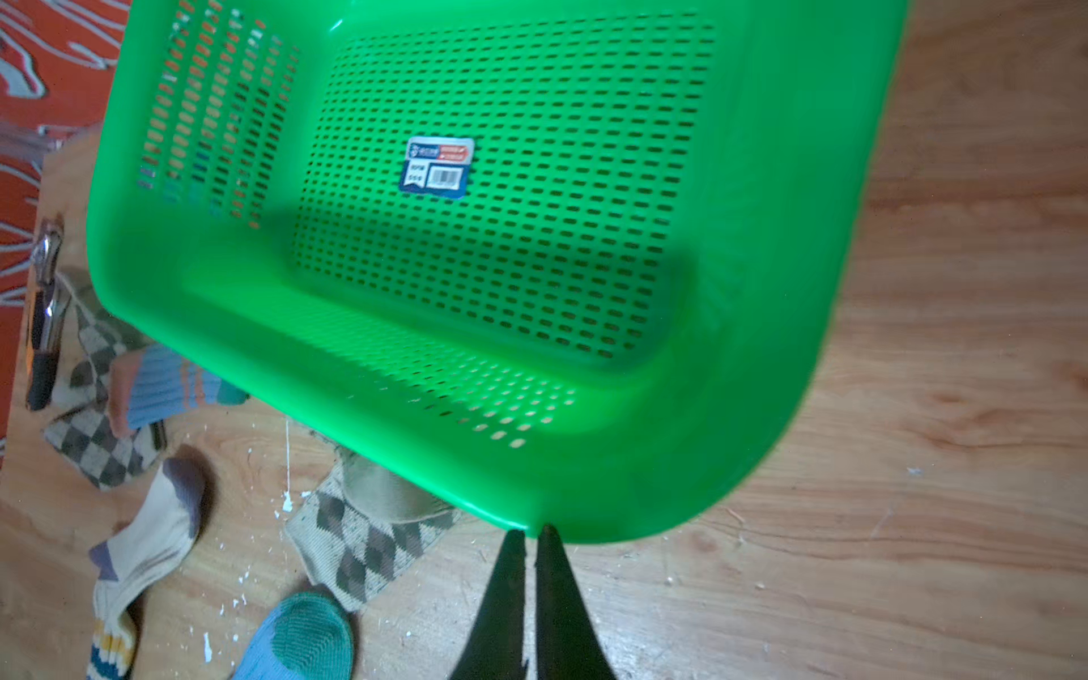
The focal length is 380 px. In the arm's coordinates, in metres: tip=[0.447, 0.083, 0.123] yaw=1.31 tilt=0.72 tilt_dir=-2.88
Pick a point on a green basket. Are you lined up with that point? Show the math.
Green basket: pixel (553, 341)
Spot straight below the gripper: (539, 546)
Error right in the image ≈ -0.031 m (as if seen from straight overhead; perspective puts the point's pixel right of the landing spot)
Error up in the image ≈ 0.061 m
Image right, in the arm's axes = (cos(yaw), sin(yaw)) = (cos(1.31), sin(1.31)) = (0.258, 0.966)
Image up, in the arm's axes = (-sin(yaw), cos(yaw)) = (-0.966, 0.258)
Move = error right * image right + error up * image up = -0.031 * (0.258, 0.966) + 0.061 * (-0.966, 0.258) = (-0.067, -0.014) m
Goal = tip + move = (0.447, 0.083) + (-0.067, -0.014) = (0.380, 0.069) m
Distance to move = sqrt((-0.067)^2 + (-0.014)^2) = 0.068 m
Lined up (within 0.02 m)? 0.068 >= 0.02, so no
